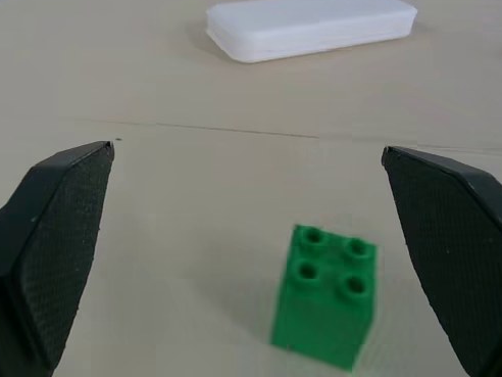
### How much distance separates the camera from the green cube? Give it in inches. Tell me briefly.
Roughly 5.5 inches.

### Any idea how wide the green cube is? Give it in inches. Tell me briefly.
1.3 inches wide.

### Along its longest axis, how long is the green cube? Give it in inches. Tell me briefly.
Roughly 1.9 inches.

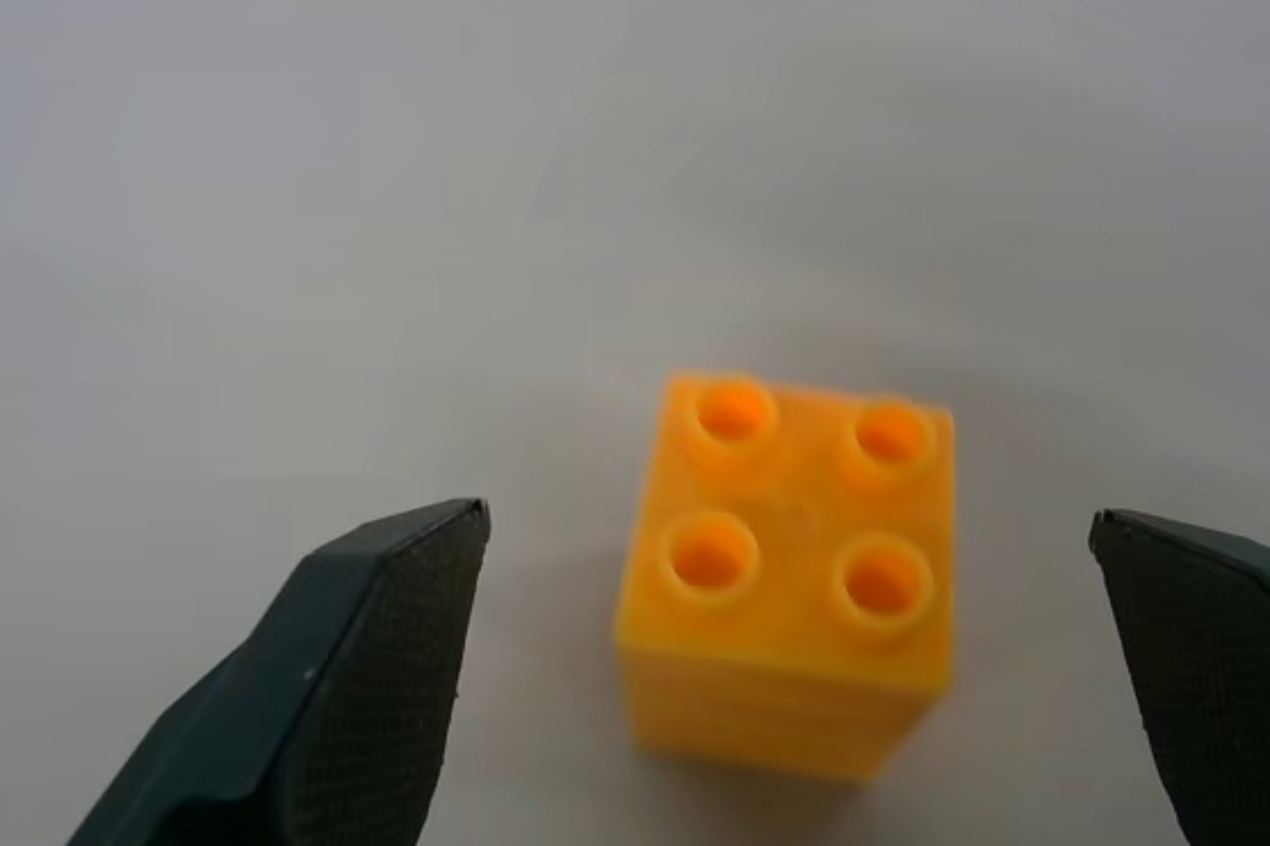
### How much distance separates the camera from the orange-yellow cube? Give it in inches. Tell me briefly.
Roughly 3.6 inches.

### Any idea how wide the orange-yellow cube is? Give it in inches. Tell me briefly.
1.3 inches wide.

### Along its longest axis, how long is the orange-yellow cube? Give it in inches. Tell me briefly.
Roughly 1.8 inches.

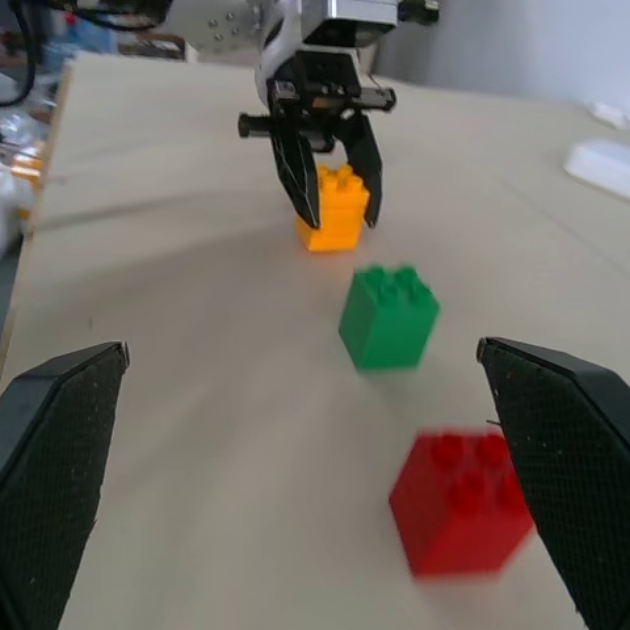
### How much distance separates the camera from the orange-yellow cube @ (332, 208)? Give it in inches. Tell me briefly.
Roughly 12.1 inches.

